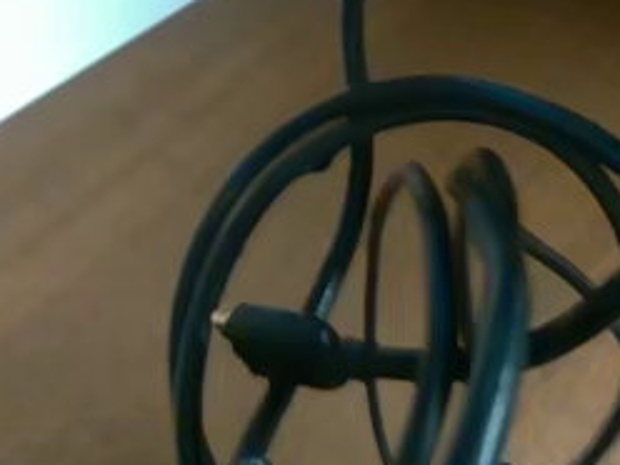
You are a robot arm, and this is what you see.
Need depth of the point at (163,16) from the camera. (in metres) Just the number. 0.698
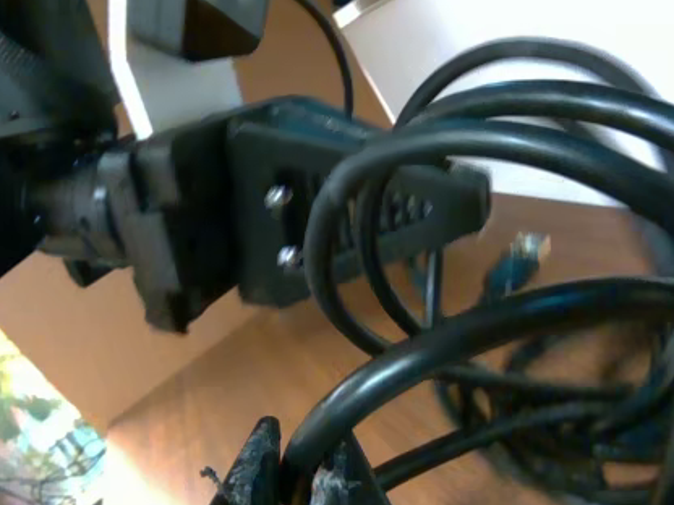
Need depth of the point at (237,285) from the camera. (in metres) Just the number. 0.186
